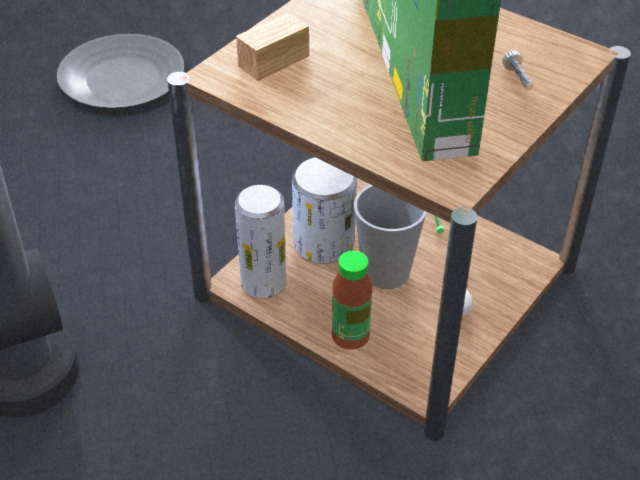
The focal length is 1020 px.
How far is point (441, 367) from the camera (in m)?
0.969
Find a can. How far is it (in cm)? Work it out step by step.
Pixel: (323, 211)
Opposite edges: (293, 211), (354, 211)
Size in pixels = 354 - 293 = 61 px
True size ≈ 7.0 cm
Depth = focal length × true size / size in pixels = 1020 × 7.0 / 61 = 117.0 cm
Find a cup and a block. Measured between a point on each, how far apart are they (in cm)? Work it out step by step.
Cup: at (387, 244), depth ≈ 111.9 cm
Block: at (272, 46), depth ≈ 96.4 cm
Gap across the image ≈ 22.2 cm
Depth gap = 111.9 - 96.4 = 15.5 cm
Distance = √(gap across the image² + depth gap²) = √(22.2² + 15.5²) = 27.1 cm
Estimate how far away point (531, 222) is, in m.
1.287
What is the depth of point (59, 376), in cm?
106.9
